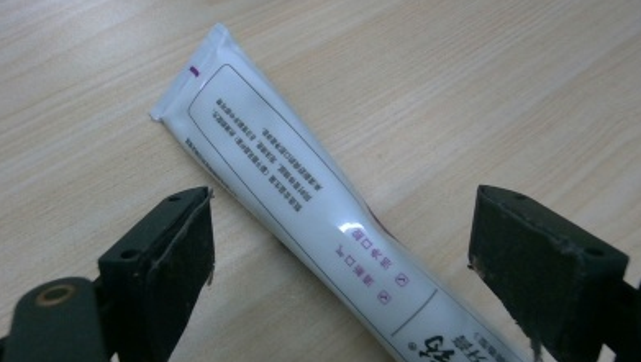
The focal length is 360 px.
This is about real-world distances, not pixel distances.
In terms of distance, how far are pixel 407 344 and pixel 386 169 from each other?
0.067 meters

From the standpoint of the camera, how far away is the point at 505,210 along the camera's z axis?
81mm

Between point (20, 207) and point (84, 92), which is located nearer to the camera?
point (20, 207)

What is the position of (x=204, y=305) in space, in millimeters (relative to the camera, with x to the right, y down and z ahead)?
(-39, 42, 119)

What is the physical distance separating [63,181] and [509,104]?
185 millimetres

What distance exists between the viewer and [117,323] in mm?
63

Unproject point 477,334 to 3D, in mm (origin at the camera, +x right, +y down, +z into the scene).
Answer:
(41, 41, 94)

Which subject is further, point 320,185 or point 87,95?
point 87,95

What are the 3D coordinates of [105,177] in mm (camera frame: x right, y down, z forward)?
(-83, -1, 135)

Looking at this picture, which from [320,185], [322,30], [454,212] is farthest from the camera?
[322,30]

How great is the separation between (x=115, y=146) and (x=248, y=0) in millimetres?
94

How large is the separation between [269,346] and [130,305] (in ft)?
0.212

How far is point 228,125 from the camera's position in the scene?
0.419 feet

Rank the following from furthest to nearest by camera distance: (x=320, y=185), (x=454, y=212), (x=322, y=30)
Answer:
1. (x=322, y=30)
2. (x=454, y=212)
3. (x=320, y=185)

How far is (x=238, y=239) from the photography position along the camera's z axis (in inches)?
5.05

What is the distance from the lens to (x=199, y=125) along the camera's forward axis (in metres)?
0.132

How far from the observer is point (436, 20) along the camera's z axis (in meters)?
0.173

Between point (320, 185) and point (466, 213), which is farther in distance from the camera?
point (466, 213)

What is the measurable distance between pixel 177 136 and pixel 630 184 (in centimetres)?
18.1

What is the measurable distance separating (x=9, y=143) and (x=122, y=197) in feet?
0.177

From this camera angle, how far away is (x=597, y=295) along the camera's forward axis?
62 millimetres

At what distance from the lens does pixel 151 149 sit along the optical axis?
0.140m

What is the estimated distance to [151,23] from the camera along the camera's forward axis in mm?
165
